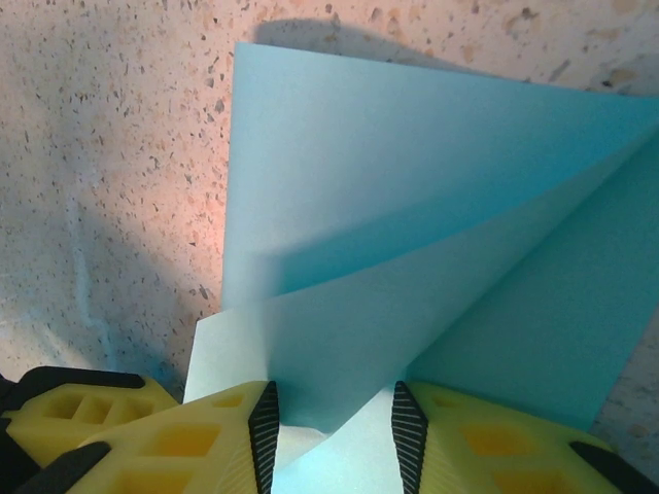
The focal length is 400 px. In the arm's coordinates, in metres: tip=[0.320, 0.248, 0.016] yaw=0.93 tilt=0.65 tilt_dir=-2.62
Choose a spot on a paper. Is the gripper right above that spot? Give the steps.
Paper: pixel (412, 206)
Where the gripper would land: (348, 391)
Error right in the image: about 0.014 m
Error up in the image: about 0.045 m
Image right, in the arm's axes = (cos(yaw), sin(yaw)) = (cos(0.93), sin(0.93)) = (0.598, 0.802)
Image up, in the arm's axes = (-sin(yaw), cos(yaw)) = (-0.802, 0.598)
Move = error right * image right + error up * image up = 0.014 * (0.598, 0.802) + 0.045 * (-0.802, 0.598) = (-0.028, 0.038) m
Goal = tip + move = (0.320, 0.248) + (-0.028, 0.038) = (0.292, 0.286) m
Distance to move = sqrt((-0.028)^2 + 0.038^2) = 0.047 m
Lined up (within 0.02 m)? 0.047 >= 0.02, so no
